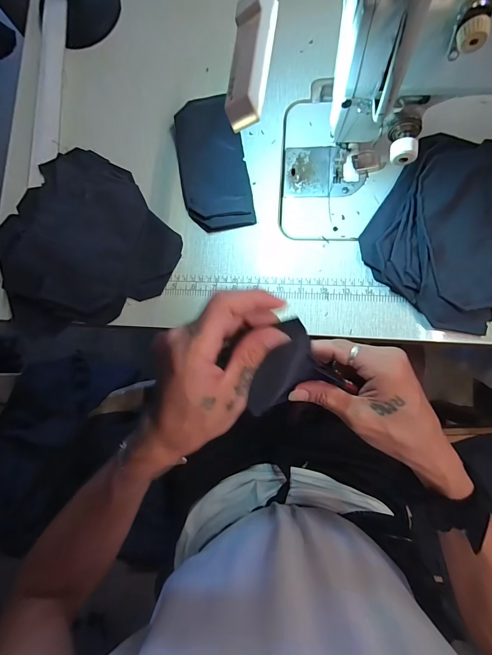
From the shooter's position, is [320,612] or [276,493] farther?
[276,493]

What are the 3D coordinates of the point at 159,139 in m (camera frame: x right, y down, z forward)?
(-0.115, -0.252, 0.425)

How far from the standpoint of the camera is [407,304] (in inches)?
13.98

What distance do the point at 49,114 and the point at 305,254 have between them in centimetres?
40.2

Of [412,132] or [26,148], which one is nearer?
[412,132]

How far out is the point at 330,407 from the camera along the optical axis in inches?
10.92

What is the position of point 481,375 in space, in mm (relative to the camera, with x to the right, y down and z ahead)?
(353, 71, 477)

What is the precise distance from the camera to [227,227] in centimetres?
39.0

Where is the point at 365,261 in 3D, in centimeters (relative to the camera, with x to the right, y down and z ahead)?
(13.5, -7.5, 36.2)

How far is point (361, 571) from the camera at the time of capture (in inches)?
12.30

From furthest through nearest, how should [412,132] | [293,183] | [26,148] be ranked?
[26,148], [293,183], [412,132]

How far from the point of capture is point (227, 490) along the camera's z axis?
51.0cm

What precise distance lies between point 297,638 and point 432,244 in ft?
1.218

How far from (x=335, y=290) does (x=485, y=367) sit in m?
0.283

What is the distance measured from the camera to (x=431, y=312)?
0.337 metres

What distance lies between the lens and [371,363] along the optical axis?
0.855 ft

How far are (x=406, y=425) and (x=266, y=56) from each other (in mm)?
283

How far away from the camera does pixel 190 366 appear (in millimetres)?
201

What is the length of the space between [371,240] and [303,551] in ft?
1.118

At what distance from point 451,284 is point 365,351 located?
0.151 meters

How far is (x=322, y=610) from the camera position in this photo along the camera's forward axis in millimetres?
258

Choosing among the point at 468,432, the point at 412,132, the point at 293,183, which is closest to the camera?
the point at 412,132
